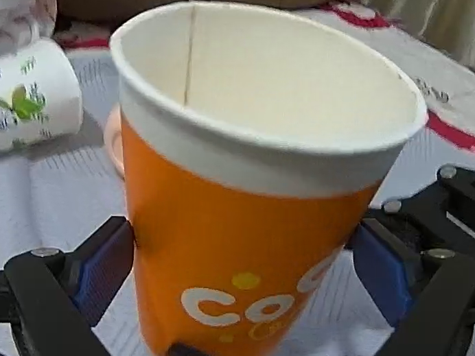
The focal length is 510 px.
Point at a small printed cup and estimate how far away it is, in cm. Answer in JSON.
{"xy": [276, 182], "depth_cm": 10.6}
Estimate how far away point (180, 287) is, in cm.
13.1
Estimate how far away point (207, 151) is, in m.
0.105
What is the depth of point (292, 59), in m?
0.163
